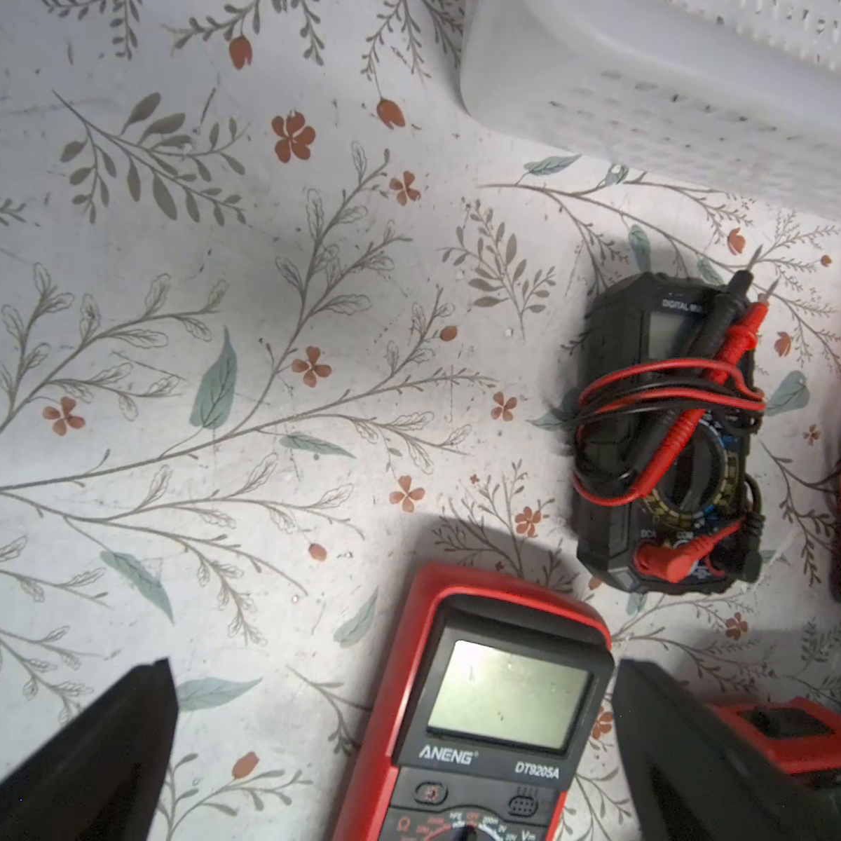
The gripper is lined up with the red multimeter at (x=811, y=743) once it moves 0.20m to the right and 0.14m down.
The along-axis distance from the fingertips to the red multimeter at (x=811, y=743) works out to 0.07m.
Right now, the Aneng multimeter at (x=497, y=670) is 0.10m from the gripper tips.
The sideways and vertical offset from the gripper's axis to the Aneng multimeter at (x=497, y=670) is 0.04m to the right and 0.07m down.
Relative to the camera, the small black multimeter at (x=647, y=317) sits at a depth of 0.18m.
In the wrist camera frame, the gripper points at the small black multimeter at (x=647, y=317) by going up.
